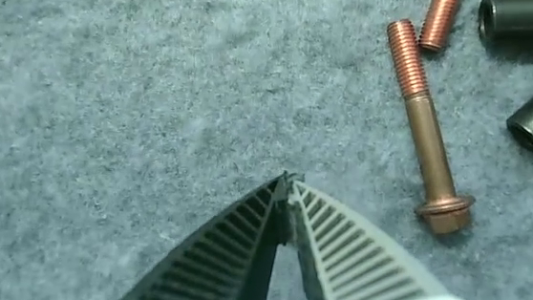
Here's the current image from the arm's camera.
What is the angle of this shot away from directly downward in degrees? 11°
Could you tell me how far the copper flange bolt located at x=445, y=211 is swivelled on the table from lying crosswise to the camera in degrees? 74°
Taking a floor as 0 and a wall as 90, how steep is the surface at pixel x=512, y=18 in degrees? 9°
